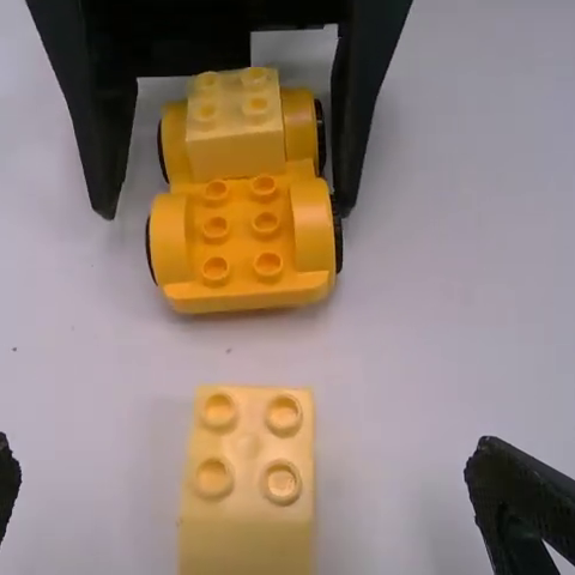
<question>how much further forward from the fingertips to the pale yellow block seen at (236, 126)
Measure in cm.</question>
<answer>8.8 cm</answer>
